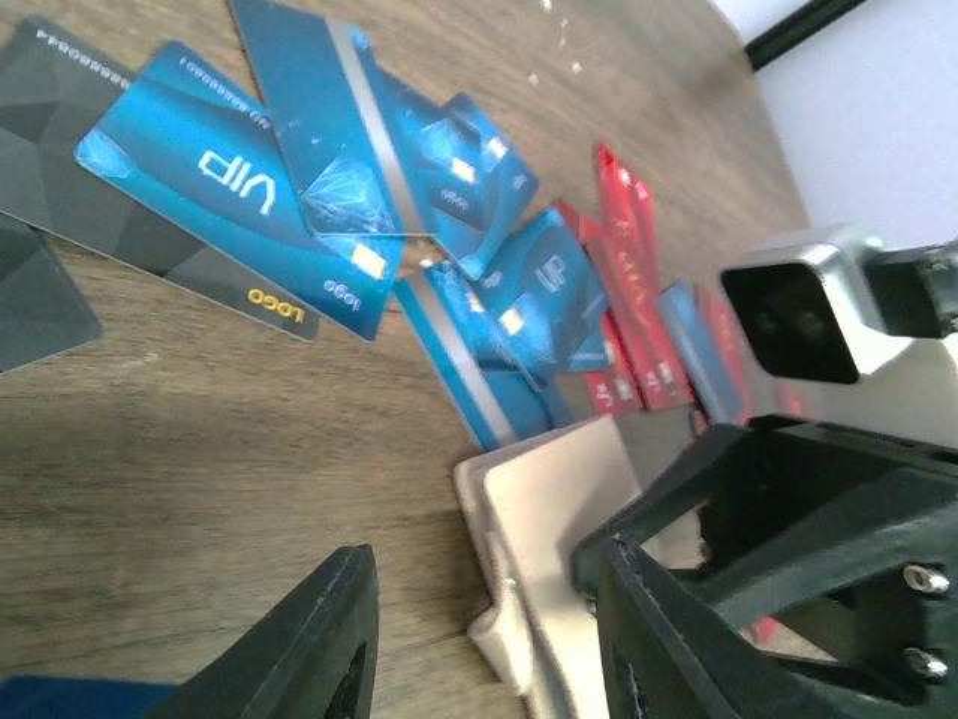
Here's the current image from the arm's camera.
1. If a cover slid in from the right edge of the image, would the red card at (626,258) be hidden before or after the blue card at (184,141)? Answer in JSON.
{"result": "before"}
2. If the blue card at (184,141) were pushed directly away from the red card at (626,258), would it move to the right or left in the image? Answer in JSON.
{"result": "left"}
